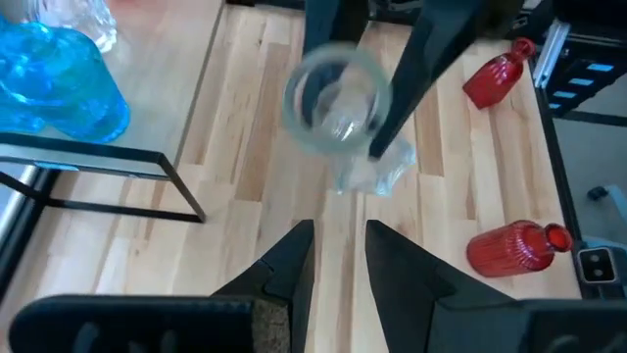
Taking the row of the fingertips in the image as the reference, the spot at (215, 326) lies below it.
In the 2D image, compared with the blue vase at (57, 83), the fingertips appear lower.
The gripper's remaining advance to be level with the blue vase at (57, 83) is 140 mm.
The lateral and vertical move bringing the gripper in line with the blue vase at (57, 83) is 197 mm left and 43 mm up.
